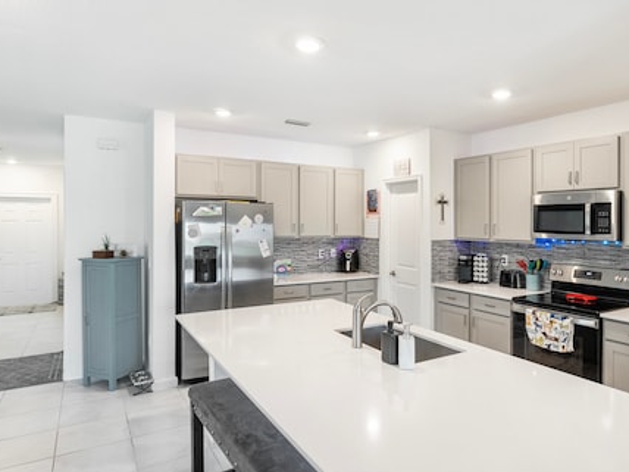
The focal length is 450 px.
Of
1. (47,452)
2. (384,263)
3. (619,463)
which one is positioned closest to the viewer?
(619,463)

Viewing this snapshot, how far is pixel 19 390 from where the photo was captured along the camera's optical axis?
4347 millimetres

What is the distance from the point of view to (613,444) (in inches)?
50.7

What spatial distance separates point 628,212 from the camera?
314 centimetres

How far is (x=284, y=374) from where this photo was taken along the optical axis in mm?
1958

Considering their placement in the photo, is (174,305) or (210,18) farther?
(174,305)

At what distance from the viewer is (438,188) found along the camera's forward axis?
4.56 m

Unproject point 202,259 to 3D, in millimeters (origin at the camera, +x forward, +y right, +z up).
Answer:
(4270, -1020, -211)

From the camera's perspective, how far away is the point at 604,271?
3.57 metres

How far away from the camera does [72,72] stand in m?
3.10

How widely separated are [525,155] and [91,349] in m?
4.38

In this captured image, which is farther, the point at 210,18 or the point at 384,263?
the point at 384,263

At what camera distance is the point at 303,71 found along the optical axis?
294 cm

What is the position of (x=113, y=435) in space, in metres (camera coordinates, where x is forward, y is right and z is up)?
(3.42, -1.42, -1.43)

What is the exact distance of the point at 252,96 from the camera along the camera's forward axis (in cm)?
355

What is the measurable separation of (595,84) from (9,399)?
5.33 metres

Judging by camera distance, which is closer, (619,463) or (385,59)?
(619,463)

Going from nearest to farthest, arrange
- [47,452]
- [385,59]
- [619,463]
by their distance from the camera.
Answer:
[619,463]
[385,59]
[47,452]

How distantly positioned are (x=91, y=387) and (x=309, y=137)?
3309 millimetres

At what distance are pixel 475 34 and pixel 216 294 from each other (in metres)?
3.14

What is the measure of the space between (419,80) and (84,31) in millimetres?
2025

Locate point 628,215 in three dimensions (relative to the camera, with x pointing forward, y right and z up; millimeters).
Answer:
(3145, 2344, 153)

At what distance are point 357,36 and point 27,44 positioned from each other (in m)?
1.86
